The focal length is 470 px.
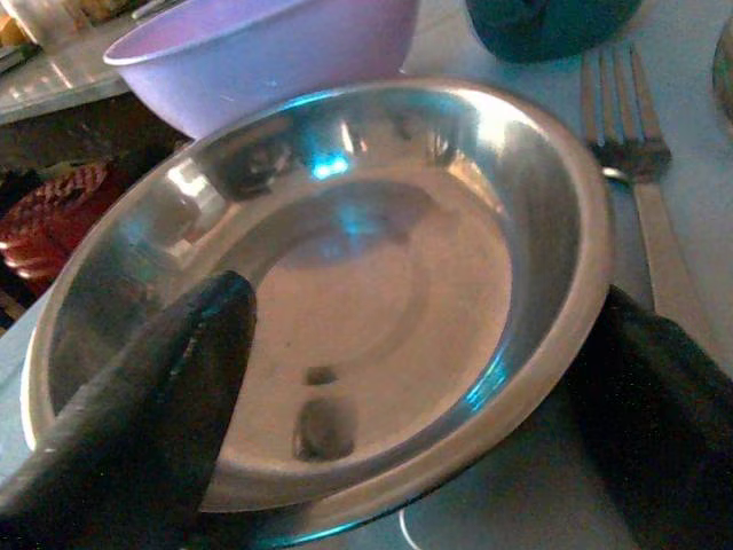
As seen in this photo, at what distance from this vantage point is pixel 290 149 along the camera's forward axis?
0.574 ft

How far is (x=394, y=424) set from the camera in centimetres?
10.5

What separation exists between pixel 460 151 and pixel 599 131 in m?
0.044

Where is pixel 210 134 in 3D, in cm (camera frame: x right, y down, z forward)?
(-5.7, -4.9, 16.9)

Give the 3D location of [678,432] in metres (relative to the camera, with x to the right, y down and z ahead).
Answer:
(0.041, 0.021, 0.060)

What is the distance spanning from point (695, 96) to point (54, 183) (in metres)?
1.173

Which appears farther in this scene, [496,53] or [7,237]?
[7,237]

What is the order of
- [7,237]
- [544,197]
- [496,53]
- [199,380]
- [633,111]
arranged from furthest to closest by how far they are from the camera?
[7,237]
[496,53]
[633,111]
[544,197]
[199,380]

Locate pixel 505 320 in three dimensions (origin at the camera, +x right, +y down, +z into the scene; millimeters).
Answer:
(35, 13, 114)

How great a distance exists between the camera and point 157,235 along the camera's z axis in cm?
16.6

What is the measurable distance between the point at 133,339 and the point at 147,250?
10.5 cm

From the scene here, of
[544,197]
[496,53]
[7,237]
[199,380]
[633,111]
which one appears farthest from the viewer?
[7,237]

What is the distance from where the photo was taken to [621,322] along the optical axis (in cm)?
7.3

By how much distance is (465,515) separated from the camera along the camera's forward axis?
7.9cm

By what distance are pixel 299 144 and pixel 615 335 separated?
0.439ft

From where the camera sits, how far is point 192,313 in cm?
7.6

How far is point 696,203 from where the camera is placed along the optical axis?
0.111m

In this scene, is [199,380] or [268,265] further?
[268,265]

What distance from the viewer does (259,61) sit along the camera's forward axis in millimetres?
151

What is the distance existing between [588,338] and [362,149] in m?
0.112

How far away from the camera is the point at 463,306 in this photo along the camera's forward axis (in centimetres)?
12.3

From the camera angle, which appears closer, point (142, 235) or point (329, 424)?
point (329, 424)

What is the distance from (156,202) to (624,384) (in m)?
0.159
